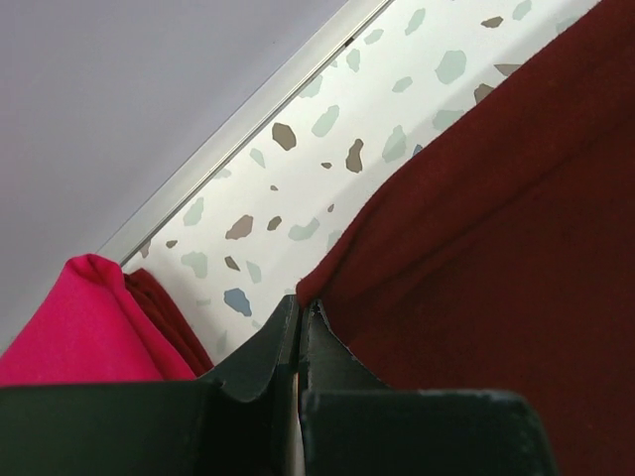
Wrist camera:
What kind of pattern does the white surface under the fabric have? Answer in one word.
Terrazzo
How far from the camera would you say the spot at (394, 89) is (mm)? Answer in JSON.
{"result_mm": 216}
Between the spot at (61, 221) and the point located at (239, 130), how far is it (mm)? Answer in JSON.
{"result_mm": 123}
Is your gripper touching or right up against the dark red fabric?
Yes, it is.
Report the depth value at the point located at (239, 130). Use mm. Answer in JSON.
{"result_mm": 246}
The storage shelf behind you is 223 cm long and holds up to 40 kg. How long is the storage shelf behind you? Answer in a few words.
223 cm long
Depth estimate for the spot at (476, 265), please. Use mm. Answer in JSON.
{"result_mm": 166}
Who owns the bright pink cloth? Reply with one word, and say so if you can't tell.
Unknown
